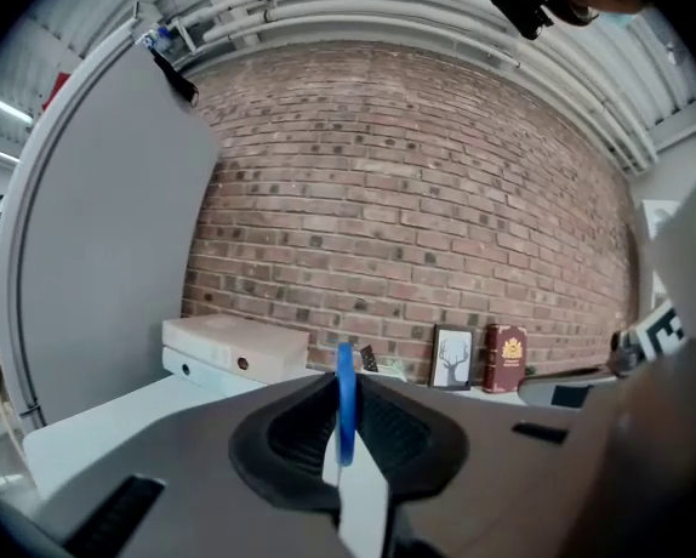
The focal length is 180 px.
Depth check: is the surface at (330, 248) in front of the surface at (235, 359) from the camera's point of view? Write 1 for yes and 0 for no.
0
Depth reading at the surface at (361, 328)? Roughly is fine. Write numbers in words.
Five hundred forty-nine millimetres
Is the surface at (297, 280) out past 300 millimetres from the camera? Write 1 for yes and 0 for no.
1
How far back from the lens is the surface at (461, 229)? Roughly is fine. Write numbers in words.
Five hundred sixty-one millimetres
Work out how far the surface at (250, 275) is from the camera's viewpoint. Roughly is fine. Write numbers in words.
Five hundred sixty-eight millimetres
Can you tell if the surface at (359, 177) is more than 1000 millimetres away from the camera? Write 1 for yes and 0 for no.
0
Please compute the straight-line distance between the surface at (361, 328) and the surface at (250, 275). Roughly is fine. Write numbers in words.
Four hundred four millimetres
